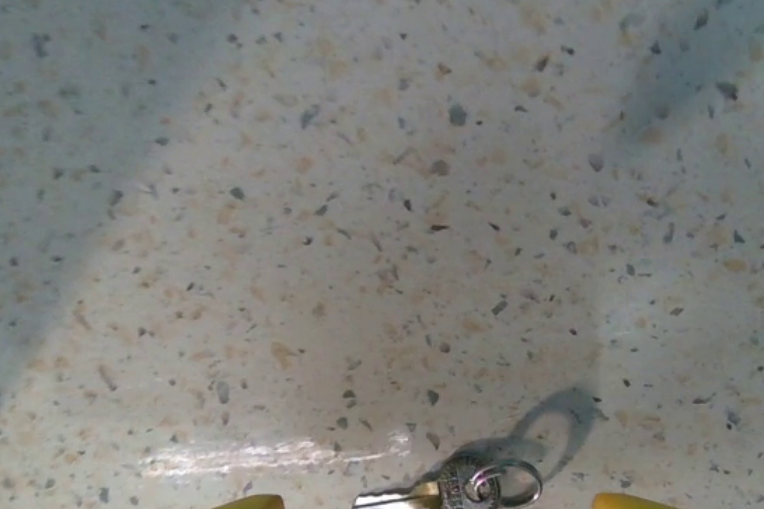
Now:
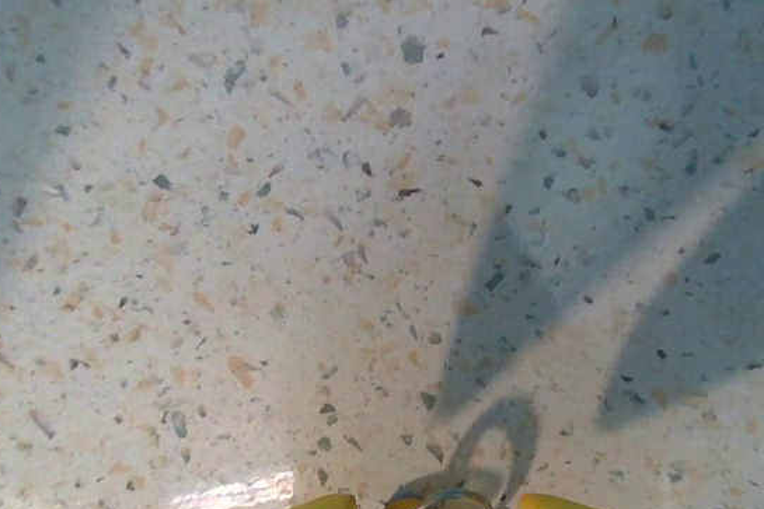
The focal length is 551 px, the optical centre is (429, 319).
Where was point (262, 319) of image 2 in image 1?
[305, 314]
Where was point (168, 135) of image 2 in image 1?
[248, 156]
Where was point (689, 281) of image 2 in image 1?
[655, 327]
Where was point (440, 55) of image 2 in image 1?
[479, 122]
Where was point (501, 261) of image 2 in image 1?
[506, 292]
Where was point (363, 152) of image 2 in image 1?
[407, 190]
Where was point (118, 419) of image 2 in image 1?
[172, 382]
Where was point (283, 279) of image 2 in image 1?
[327, 285]
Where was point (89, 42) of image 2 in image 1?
[193, 74]
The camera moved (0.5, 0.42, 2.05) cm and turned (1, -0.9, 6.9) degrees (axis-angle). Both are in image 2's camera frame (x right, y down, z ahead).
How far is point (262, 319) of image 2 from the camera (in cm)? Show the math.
In image 1: (305, 314)
Lens distortion: small
With the camera's turn undone = (305, 314) rotated by (-1, 0.9, -6.9) degrees = (315, 338)
Disparity in x = 315 - 262 = 53 px
Pixels from centre = 315 - 429 = -114 px
Depth = (focal length × move right - pixels from centre × move ahead) / disparity = (551 × 0.5 - (-114) × 2.05) / 53 = (275.5 - (-233.7)) / 53 = 509.2 / 53 = 9.6 cm
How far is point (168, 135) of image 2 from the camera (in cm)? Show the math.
In image 1: (248, 156)
Lens distortion: small
With the camera's turn undone = (248, 156) rotated by (-1, 0.9, -6.9) degrees = (241, 189)
Disparity in x = 241 - 168 = 73 px
Pixels from centre = 241 - 429 = -188 px
Depth = (focal length × move right - pixels from centre × move ahead) / disparity = (551 × 0.5 - (-188) × 2.05) / 73 = (275.5 - (-385.4)) / 73 = 660.9 / 73 = 9.1 cm
